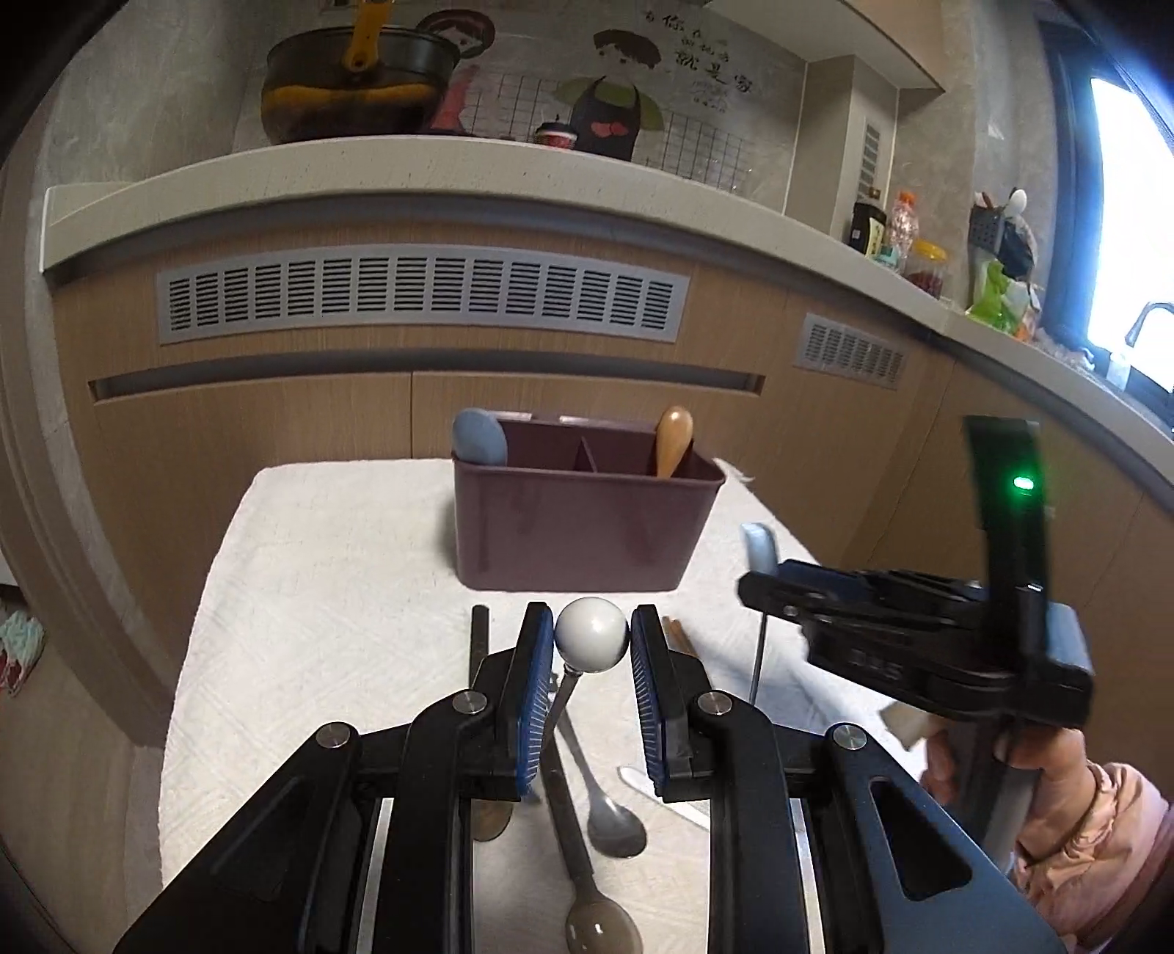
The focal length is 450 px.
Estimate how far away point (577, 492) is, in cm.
28.8
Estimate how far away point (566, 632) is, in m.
0.120
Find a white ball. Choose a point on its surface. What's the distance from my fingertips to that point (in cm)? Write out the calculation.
Where the fingertips would meet: pixel (587, 613), depth ~ 13.1 cm
White ball: pixel (593, 627), depth ~ 11.9 cm
Forward = object depth - fingertip depth = 11.9 - 13.1 = -1.2 cm
Right of the fingertips ~ 0.2 cm
Down from the fingertips ~ 0.1 cm
Total distance = sqrt(forward**2 + right**2 + down**2) = sqrt((-1.2)**2 + 0.2**2 + 0.1**2) = 1.2 cm
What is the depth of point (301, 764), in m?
0.055
